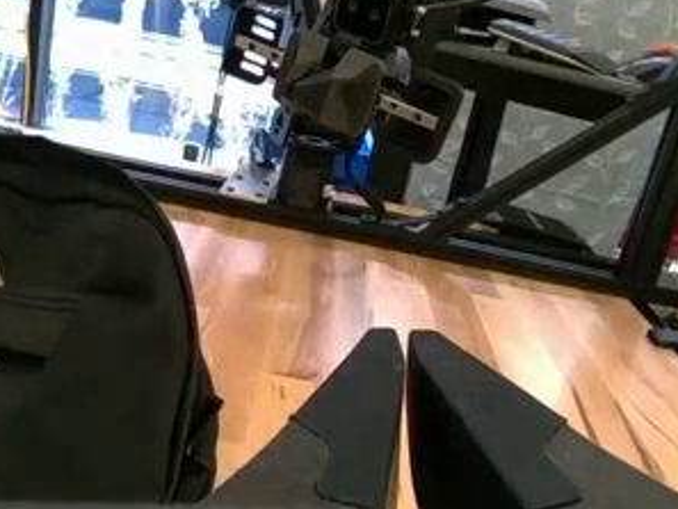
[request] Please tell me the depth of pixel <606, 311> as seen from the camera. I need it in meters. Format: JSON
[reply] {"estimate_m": 0.673}
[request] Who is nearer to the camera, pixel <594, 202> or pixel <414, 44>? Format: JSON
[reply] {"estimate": "pixel <414, 44>"}
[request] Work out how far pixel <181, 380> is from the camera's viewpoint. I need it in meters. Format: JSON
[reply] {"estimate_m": 0.237}
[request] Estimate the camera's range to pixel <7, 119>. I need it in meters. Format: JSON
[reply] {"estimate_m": 2.984}
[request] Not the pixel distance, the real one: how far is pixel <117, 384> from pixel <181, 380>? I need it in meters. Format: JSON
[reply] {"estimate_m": 0.021}
